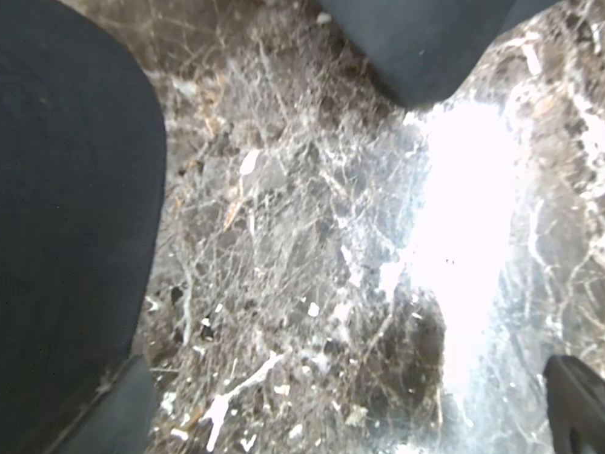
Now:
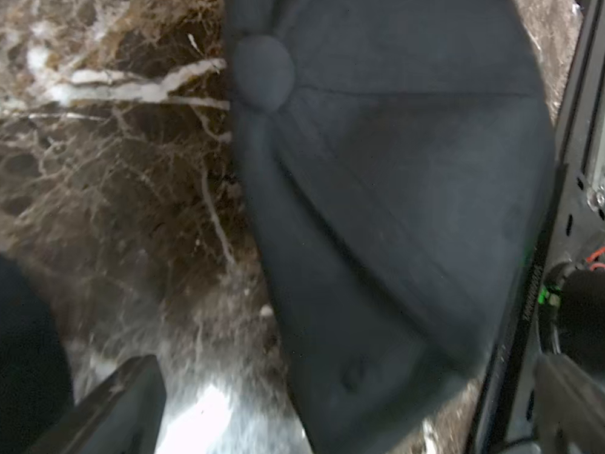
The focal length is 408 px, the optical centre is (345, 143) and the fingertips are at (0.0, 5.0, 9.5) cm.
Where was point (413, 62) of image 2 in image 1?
out of view
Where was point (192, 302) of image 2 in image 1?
[245, 23]
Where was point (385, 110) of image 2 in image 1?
out of view
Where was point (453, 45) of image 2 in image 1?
out of view
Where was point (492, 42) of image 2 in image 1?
out of view
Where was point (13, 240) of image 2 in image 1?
[84, 8]
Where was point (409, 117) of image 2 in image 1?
out of view
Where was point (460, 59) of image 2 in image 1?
out of view
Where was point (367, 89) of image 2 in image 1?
out of view
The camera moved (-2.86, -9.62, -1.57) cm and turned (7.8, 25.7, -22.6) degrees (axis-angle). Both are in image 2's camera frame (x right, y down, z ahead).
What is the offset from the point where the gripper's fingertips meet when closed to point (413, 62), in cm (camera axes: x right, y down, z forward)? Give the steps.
In image 1: out of view, so can't triangulate
Depth by eye ≈ 10.8 cm
Right of the camera = (x − centre x) × depth / focal length = (413 − 345) × 10.8 / 408 = 1.8 cm
Down from the camera = (y − centre y) × depth / focal length = (62 − 143) × 10.8 / 408 = -2.1 cm
From the fingertips = (right, down, depth) − fingertips = (1.8, -2.1, 10.8) − (0.0, 5.0, 9.5) = (1.8, -7.1, 1.3) cm
Would closing now pinch that exact spot? no
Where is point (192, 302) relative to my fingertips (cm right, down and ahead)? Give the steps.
In image 1: (245, 23)
Lens distortion: small
Without the rotation = (245, 23) rotated by (-7.8, -25.7, 22.6) degrees = (84, -11)
Parallax in y = -11 − 302 = -313 px
Pixels from centre = -11 − 143 = -154 px
Depth = (focal length × move down − pixels from centre × move ahead) / parallax = (408 × (-9.62) − (-154) × (-1.57)) / (-313) = (-3924.96 − 241.78) / (-313) = -4166.74 / (-313) = 13.3 cm
Right of the camera ≈ -5.0 cm
Down from the camera ≈ 4.8 cm
From the fingertips = (right, down, depth) − fingertips = (-5.0, 4.8, 13.3) − (0.0, 5.0, 9.5) = (-5.0, -0.2, 3.8) cm
Would closing now pinch that exact spot? no
